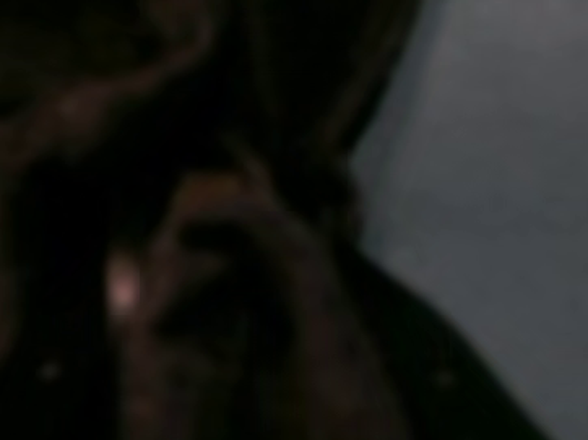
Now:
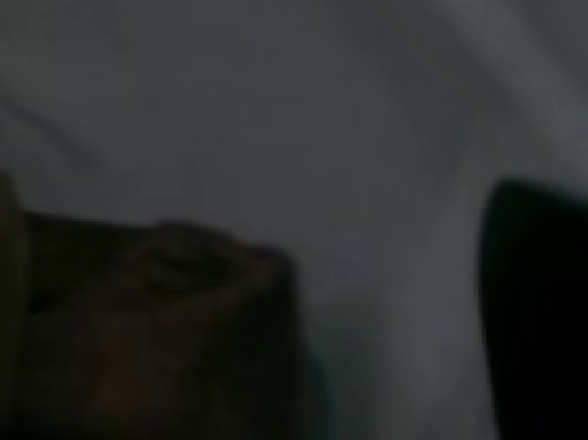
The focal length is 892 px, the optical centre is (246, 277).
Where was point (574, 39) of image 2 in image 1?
out of view
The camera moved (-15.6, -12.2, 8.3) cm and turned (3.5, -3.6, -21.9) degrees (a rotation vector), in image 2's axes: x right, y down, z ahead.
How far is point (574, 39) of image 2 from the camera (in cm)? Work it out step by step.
In image 1: out of view, so can't triangulate
Depth by eye ~ 15.3 cm
